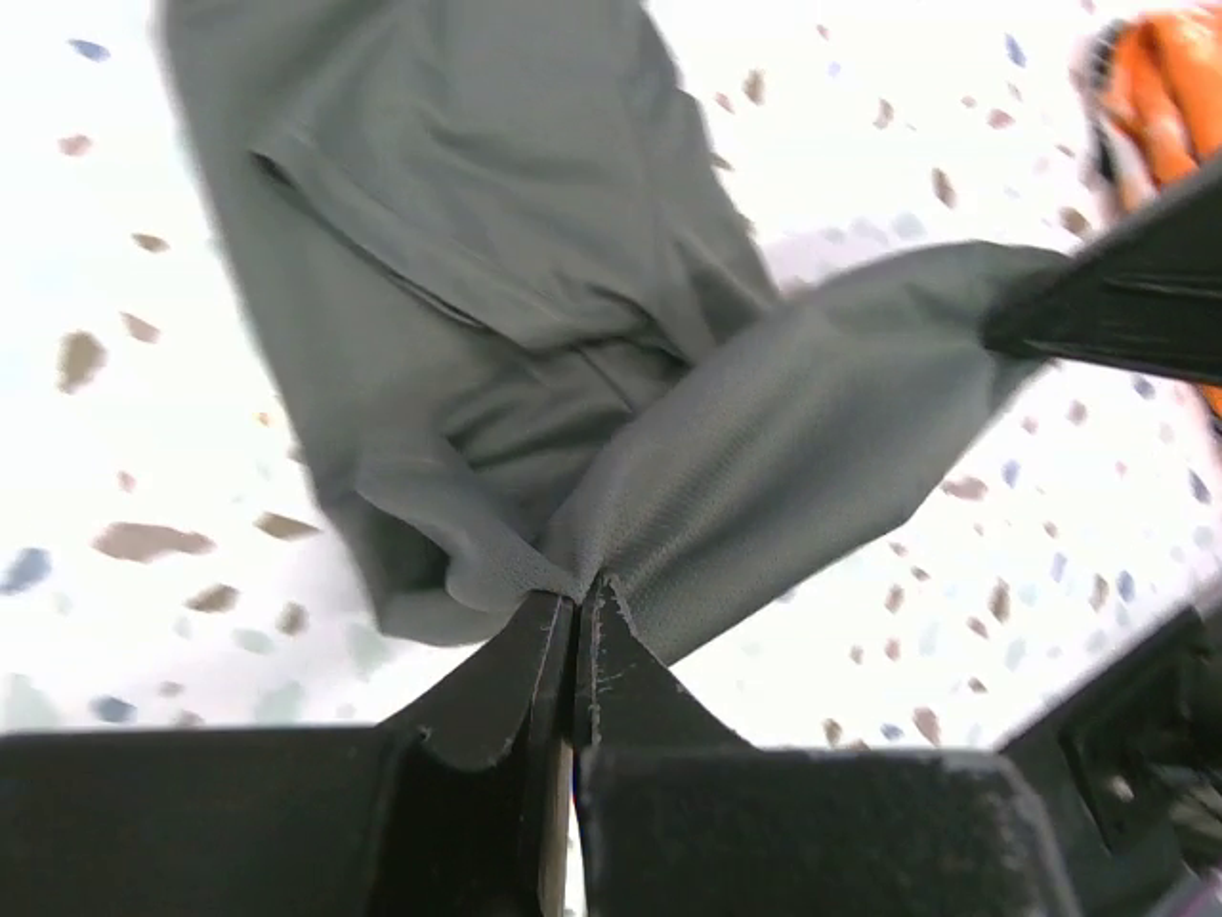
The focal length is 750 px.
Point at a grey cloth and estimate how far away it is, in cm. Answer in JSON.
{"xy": [548, 377], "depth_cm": 27.9}
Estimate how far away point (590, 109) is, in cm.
28.2
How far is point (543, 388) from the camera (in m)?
0.278
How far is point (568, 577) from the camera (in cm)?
13.6
